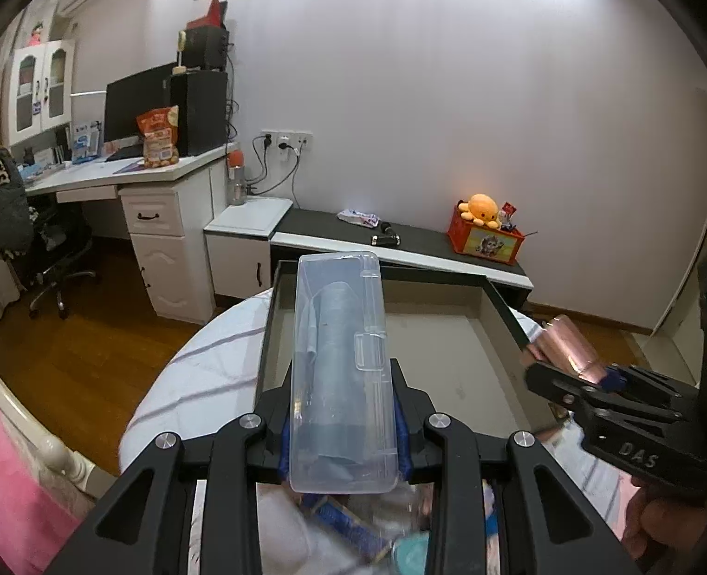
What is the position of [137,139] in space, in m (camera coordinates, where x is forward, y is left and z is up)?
(1.064, 1.161, 0.817)

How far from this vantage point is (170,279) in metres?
1.040

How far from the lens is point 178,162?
843 mm

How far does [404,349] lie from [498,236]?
3.577 ft

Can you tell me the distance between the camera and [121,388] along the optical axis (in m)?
0.824

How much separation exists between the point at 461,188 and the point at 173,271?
1366 millimetres

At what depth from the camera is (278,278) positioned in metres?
0.333

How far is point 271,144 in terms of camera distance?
1.197 meters

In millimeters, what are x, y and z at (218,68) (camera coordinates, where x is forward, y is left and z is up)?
(866, 568, 955)

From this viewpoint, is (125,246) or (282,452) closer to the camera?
(282,452)

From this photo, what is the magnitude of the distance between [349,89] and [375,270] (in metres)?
1.262

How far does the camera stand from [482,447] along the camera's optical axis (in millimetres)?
66

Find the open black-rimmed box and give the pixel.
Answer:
(450, 354)

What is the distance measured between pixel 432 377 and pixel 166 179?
3.244 ft

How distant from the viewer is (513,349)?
0.964 feet

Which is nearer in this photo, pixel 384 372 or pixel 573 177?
pixel 384 372

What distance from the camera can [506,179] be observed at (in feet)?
4.010

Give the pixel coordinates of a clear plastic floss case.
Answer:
[341,368]

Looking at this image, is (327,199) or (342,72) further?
(327,199)

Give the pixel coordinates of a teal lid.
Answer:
(413, 558)
